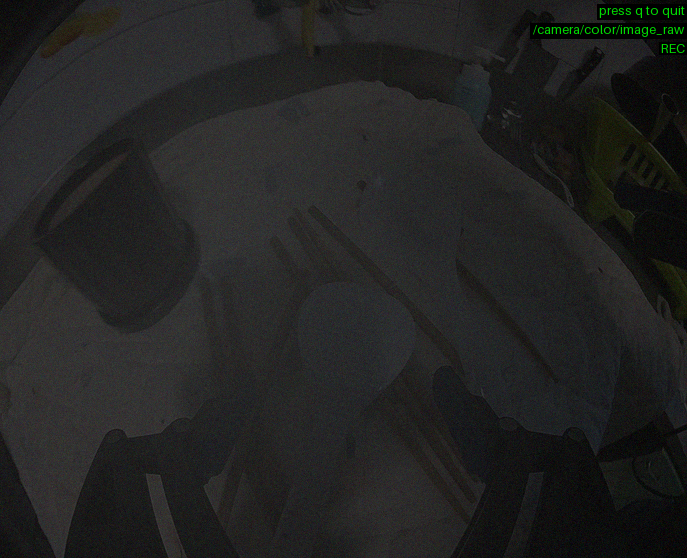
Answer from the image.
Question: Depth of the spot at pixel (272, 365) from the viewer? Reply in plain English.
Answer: Close to 0.150 m.

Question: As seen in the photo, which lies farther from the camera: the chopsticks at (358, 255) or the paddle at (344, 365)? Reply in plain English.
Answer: I think the chopsticks.

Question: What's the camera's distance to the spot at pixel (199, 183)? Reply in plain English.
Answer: It's roughly 0.241 m from the lens.

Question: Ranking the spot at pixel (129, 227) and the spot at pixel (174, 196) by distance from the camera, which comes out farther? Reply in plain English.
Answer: The spot at pixel (174, 196), I'd say.

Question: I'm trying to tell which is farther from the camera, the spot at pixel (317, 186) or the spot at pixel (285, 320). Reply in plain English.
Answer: The spot at pixel (317, 186) is deeper.

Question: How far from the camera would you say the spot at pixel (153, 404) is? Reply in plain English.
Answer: About 0.132 m.

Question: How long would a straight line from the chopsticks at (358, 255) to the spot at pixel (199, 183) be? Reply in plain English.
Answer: About 0.202 m, straight-line.

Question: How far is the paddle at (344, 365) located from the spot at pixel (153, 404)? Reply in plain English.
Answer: About 0.132 m apart.

